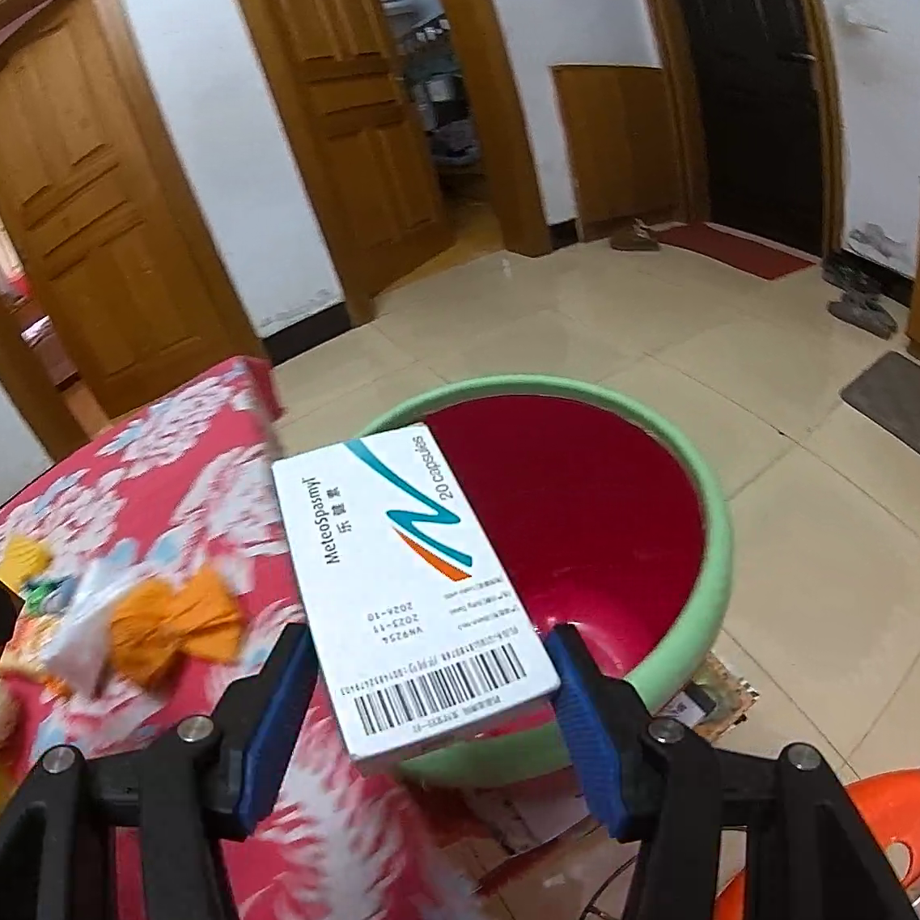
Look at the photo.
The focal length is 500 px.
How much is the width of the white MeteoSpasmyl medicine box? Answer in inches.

1.9in

